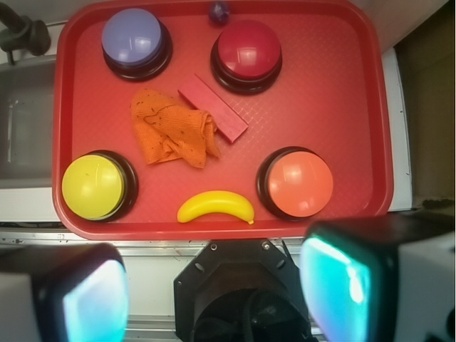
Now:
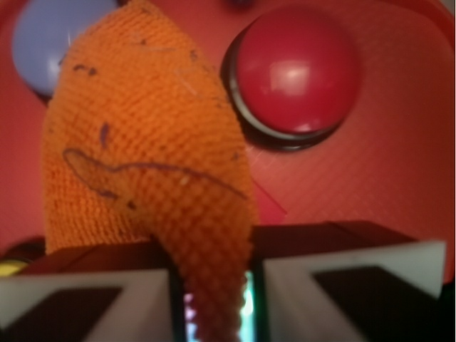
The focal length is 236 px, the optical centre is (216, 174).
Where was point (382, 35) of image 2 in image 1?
[301, 34]
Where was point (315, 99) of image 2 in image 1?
[259, 64]
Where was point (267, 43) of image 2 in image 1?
[234, 40]
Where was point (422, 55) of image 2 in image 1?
[328, 42]
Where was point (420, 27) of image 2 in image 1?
[327, 26]
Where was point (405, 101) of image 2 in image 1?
[318, 68]
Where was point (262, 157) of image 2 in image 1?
[238, 102]
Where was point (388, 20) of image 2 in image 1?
[305, 25]
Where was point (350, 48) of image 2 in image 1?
[275, 40]
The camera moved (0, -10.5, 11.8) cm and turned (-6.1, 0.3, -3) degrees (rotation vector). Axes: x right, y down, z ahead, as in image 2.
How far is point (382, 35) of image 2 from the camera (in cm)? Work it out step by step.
Same point in image 1: (301, 34)
Lens distortion: too large to triangulate
Depth ≈ 15.5 cm
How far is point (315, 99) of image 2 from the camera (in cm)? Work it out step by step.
Same point in image 1: (259, 64)
Lens distortion: small
With the camera's turn undone = (259, 64) rotated by (6.1, -0.3, 3) degrees = (267, 34)
Shift in y = 34 − 99 = -65 px
Pixels from centre = 34 − 174 = -140 px
Depth = (focal length × move down − pixels from centre × move ahead) / shift = (236 × (-10.5) − (-140) × 11.8) / (-65) = (-2478 − (-1652)) / (-65) = -826 / (-65) = 12.7 cm
